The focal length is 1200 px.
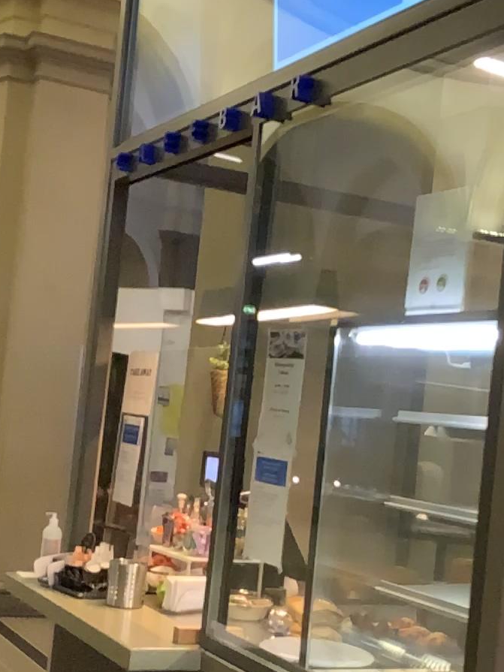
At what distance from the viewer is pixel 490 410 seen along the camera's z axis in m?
2.16

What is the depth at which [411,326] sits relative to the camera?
2.66 meters

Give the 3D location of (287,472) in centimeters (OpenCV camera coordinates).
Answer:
(9, 34, 300)

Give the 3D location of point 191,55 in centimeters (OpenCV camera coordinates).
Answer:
(-22, -102, 442)

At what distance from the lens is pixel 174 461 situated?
415 centimetres

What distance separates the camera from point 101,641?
3355 millimetres

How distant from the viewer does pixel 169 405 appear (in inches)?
166

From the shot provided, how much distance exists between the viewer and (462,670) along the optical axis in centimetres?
219

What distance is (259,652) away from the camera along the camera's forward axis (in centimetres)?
316

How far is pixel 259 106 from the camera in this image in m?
3.38

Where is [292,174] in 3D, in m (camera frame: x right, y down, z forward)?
(0.13, -0.50, 3.70)

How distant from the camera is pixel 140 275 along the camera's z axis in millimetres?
4319
